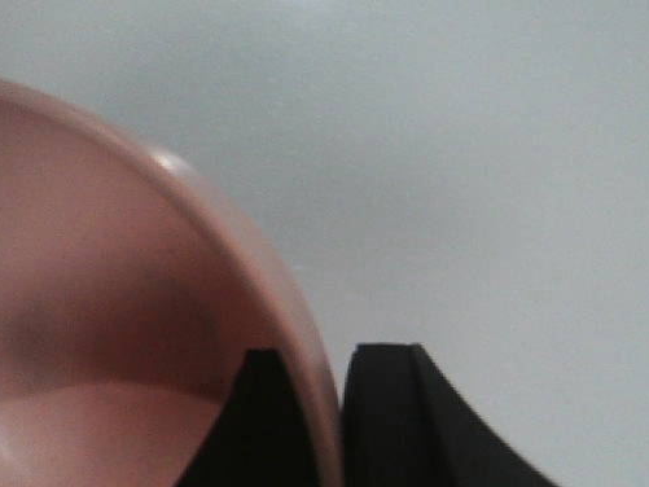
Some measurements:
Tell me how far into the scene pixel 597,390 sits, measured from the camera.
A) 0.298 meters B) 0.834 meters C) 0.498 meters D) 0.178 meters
A
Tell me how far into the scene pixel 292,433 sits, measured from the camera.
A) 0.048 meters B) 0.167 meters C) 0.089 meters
C
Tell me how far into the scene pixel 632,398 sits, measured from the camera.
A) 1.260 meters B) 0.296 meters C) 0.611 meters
B
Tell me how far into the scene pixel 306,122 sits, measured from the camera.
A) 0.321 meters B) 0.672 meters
A
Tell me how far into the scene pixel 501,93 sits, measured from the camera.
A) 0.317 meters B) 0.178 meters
A
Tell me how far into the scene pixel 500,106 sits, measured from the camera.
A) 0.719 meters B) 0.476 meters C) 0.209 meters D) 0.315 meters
D
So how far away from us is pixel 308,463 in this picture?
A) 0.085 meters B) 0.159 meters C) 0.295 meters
A
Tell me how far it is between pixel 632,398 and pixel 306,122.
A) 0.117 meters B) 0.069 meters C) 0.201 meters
C
